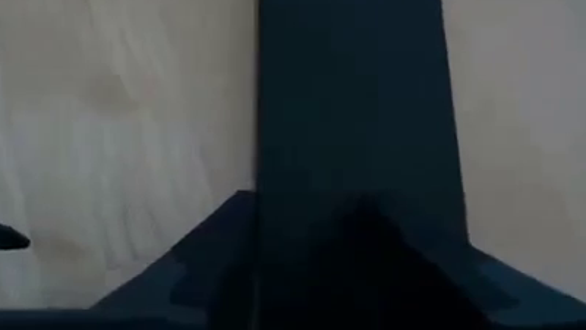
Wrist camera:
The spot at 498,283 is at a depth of 6.8 cm.
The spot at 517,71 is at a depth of 13.3 cm.
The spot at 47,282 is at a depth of 10.4 cm.
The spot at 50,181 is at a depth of 10.9 cm.
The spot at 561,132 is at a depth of 13.1 cm.
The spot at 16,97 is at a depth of 11.2 cm.
